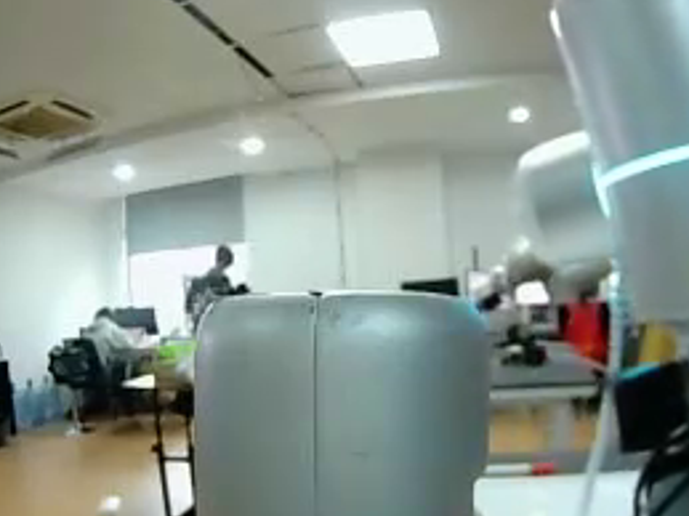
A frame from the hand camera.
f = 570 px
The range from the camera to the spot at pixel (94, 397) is 479.9 cm.
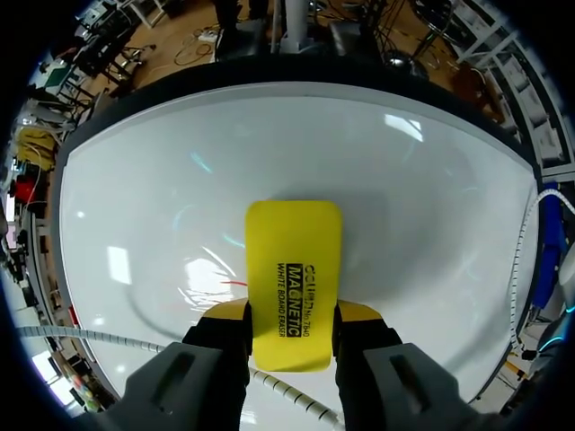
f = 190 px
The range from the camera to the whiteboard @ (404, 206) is 11.7 cm.
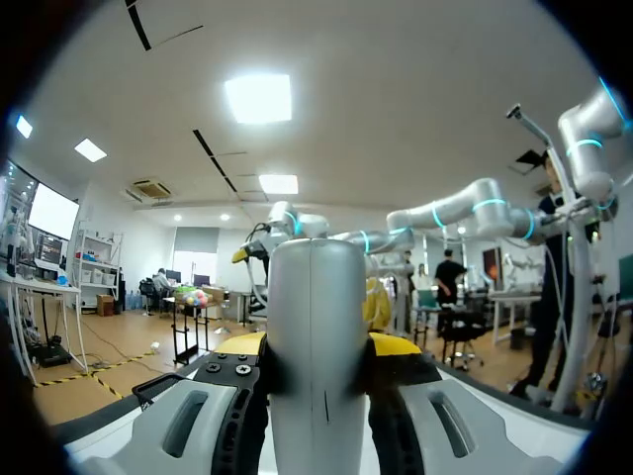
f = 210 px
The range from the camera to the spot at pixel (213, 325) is 376.8 cm.
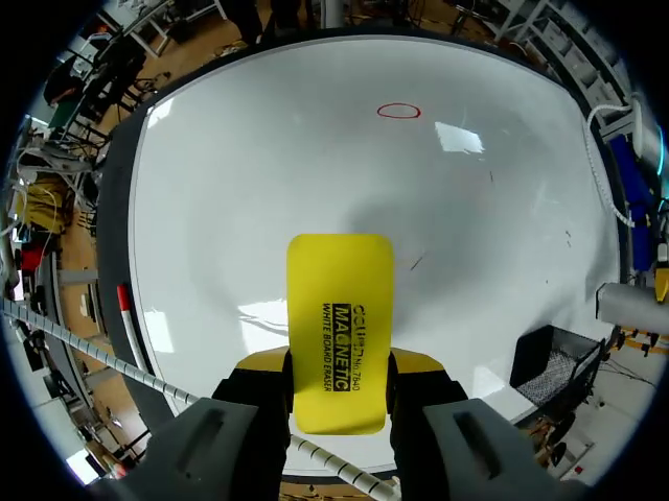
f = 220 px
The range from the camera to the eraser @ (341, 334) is 8.9 cm.
